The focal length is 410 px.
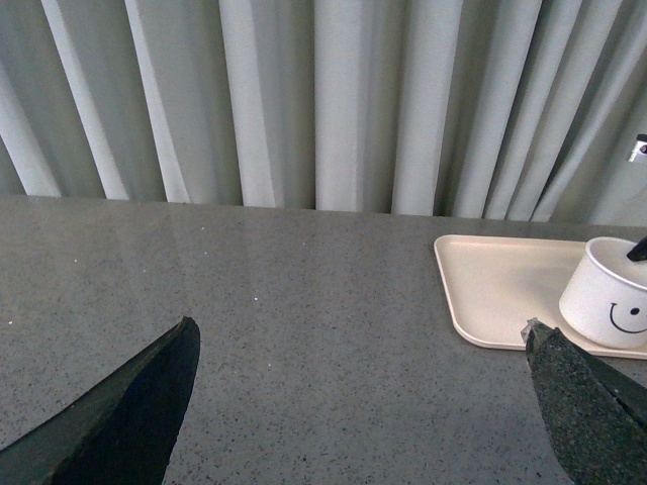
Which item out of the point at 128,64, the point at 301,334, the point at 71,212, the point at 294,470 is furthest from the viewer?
the point at 71,212

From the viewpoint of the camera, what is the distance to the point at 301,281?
526 millimetres

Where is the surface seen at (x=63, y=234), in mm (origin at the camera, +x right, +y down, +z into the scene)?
(-408, -21, 630)

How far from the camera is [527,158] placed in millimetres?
624

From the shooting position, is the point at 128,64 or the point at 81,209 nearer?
the point at 128,64

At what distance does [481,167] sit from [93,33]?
0.614 metres

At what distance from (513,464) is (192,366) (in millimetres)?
321

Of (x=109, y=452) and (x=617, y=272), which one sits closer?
(x=109, y=452)

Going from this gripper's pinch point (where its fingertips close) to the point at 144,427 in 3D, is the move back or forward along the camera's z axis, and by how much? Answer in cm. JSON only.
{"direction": "back", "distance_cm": 2.7}

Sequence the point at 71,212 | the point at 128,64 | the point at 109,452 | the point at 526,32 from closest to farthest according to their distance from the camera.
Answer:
the point at 109,452, the point at 526,32, the point at 128,64, the point at 71,212

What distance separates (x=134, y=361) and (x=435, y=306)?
17.43 inches

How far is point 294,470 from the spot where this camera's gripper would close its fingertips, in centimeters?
25.8

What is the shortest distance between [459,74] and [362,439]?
51.0 cm

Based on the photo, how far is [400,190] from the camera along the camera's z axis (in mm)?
687

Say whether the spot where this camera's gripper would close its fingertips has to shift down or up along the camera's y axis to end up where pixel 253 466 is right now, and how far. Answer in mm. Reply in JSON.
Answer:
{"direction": "down", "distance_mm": 148}

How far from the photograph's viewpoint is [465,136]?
2.097 ft

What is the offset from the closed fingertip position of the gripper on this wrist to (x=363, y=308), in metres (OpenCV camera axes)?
(0.039, 0.050, 0.378)

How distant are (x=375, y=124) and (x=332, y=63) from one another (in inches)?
4.78

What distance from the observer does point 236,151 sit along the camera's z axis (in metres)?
0.687

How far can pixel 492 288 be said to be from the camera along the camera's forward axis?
0.517m

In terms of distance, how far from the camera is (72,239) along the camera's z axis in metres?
0.617

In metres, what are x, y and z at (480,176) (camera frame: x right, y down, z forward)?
(0.254, -0.116, 0.647)

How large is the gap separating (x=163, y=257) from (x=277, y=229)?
0.178 meters

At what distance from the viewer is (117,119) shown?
25.72 inches

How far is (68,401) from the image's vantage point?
36.1 centimetres

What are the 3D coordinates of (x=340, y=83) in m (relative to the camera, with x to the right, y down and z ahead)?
(0.025, -0.235, 0.573)

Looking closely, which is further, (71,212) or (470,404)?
(71,212)
